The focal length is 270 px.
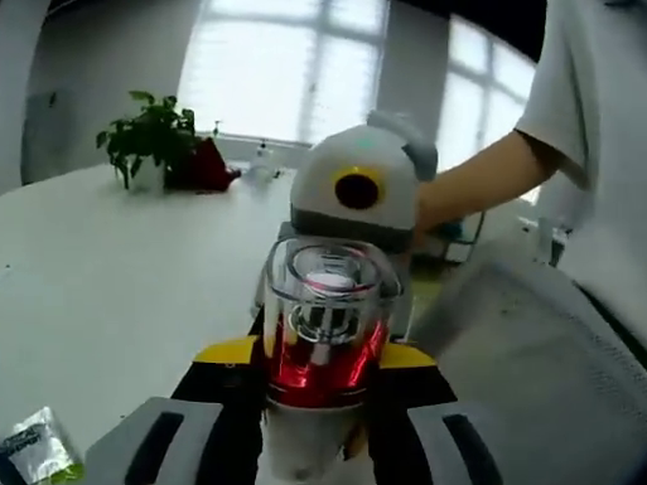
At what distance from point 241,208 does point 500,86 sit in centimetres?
304.9

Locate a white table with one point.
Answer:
(67, 285)

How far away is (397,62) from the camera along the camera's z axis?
1.99m

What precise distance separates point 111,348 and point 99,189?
77.3 cm

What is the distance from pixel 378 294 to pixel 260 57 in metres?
2.50

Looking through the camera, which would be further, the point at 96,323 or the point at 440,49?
the point at 440,49

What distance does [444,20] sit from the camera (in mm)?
1800

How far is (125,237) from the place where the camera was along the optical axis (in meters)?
0.45

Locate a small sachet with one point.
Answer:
(29,461)

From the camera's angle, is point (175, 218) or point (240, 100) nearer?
point (175, 218)

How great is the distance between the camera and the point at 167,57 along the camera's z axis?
171.0 centimetres

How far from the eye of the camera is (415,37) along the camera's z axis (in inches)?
74.21

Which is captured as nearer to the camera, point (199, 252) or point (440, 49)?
point (199, 252)

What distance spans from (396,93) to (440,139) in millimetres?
626

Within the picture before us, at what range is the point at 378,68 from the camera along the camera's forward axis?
2.01 metres

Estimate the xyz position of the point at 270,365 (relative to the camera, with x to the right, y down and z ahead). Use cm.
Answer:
(-1.8, 4.3, 8.4)

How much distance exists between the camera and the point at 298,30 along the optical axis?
182.4cm

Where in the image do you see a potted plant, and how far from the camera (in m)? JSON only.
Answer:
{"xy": [149, 140], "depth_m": 0.652}

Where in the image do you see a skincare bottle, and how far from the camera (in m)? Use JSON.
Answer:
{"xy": [324, 342], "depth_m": 0.077}

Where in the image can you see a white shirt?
(628, 171)

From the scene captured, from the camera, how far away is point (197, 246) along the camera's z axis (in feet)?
1.63

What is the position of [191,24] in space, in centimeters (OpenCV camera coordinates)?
(-122.2, -200.5, 162.5)
